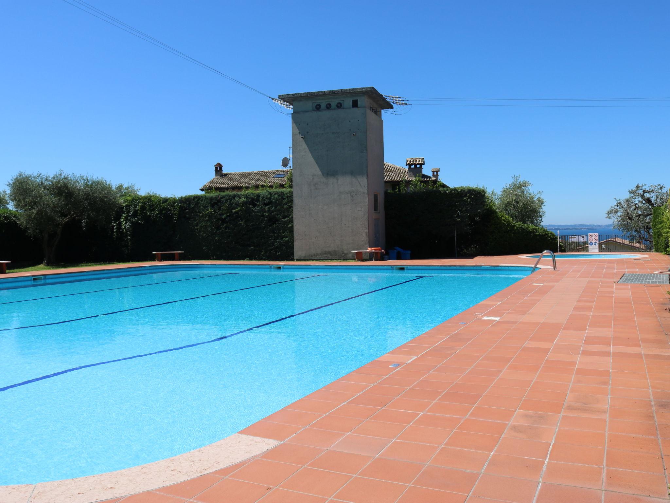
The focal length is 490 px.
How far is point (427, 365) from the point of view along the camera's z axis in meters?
4.43

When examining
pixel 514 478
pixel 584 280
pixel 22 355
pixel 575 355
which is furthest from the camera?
pixel 584 280

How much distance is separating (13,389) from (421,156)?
34.5 m

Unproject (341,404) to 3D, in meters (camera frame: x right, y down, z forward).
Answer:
(0.05, 1.10, 3.50)

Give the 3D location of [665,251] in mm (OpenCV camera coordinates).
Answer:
(11819, 18, 17406)

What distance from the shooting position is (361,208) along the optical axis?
17969 mm

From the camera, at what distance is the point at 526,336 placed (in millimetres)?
5508

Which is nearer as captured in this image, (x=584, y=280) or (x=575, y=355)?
(x=575, y=355)

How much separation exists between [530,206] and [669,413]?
28090mm

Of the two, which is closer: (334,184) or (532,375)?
(532,375)

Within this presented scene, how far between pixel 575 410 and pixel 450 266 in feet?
40.0

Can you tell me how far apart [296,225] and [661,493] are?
17.2 metres

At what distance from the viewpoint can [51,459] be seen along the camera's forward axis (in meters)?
3.55

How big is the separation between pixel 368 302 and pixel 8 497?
26.8ft

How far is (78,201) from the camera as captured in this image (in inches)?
789

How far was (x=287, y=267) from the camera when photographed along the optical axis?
1739cm

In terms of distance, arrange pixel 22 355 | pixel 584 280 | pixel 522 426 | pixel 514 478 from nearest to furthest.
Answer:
pixel 514 478, pixel 522 426, pixel 22 355, pixel 584 280

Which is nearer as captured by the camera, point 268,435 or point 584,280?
point 268,435

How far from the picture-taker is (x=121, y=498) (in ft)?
7.48

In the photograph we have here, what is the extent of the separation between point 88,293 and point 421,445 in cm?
1225

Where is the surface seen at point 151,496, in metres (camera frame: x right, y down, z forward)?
(-0.86, 1.15, 2.28)

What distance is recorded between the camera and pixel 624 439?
8.86ft

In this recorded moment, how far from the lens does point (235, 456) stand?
8.77 feet
